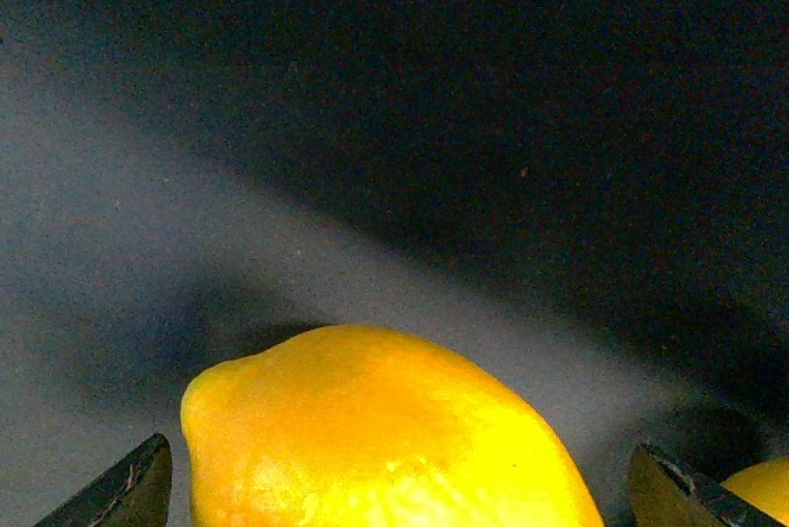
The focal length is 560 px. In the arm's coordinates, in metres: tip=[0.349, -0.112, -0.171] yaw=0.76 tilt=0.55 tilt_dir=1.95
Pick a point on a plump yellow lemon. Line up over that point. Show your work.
Plump yellow lemon: pixel (395, 481)
Spot straight below the gripper: (397, 458)
Offset right in the image ≈ -0.008 m
Offset up in the image ≈ 0.003 m
Image right, in the arm's axes = (cos(yaw), sin(yaw)) = (cos(0.76), sin(0.76)) = (0.725, 0.689)
Image up, in the arm's axes = (-sin(yaw), cos(yaw)) = (-0.689, 0.725)
Move = offset right · image right + offset up · image up = -0.008 · (0.725, 0.689) + 0.003 · (-0.689, 0.725) = (-0.008, -0.003) m
New position = tip + move = (0.349, -0.112) + (-0.008, -0.003) = (0.341, -0.115) m
Distance to move = √((-0.008)² + (-0.003)²) = 0.009 m
Lined up already (within 0.02 m)? 0.009 < 0.02, so yes
